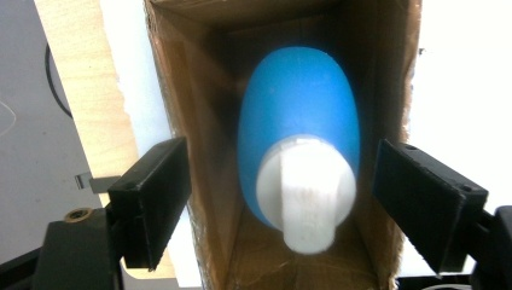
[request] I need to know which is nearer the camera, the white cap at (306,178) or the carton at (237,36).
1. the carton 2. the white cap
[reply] 2
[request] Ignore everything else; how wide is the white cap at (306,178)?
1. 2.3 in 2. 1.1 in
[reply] 2
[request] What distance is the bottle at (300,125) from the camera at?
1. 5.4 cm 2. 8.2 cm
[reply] 2
